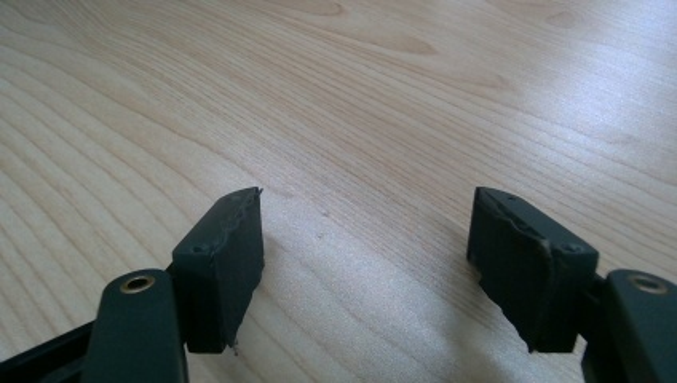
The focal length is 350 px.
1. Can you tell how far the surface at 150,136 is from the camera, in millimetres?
134 millimeters
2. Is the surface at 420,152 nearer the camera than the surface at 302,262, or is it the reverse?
the surface at 302,262
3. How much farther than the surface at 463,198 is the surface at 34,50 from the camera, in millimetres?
41 millimeters
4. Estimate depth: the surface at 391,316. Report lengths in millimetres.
100 millimeters
